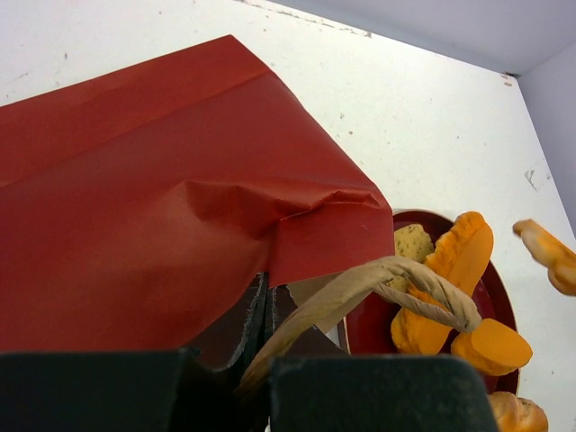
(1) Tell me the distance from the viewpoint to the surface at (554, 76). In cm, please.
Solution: Approx. 79 cm
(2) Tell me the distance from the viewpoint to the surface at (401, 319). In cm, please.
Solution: Approx. 40 cm
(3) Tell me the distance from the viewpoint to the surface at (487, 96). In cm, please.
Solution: Approx. 72 cm
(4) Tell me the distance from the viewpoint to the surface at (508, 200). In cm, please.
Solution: Approx. 64 cm
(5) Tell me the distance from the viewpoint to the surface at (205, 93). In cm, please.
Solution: Approx. 33 cm
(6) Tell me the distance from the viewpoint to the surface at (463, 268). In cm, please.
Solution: Approx. 43 cm
